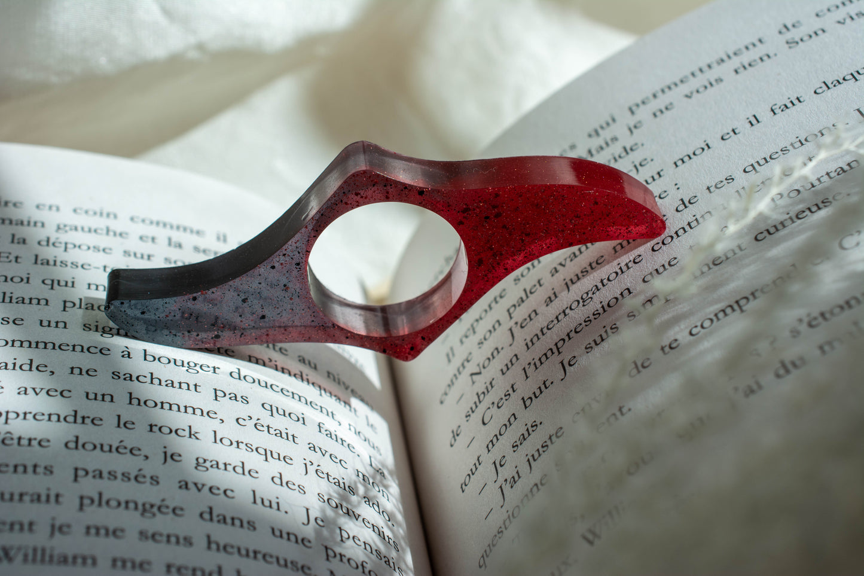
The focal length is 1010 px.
Measured along its longest side, the resin reading ring is about 74mm.
The resin reading ring lies at roughly 129mm from the camera.
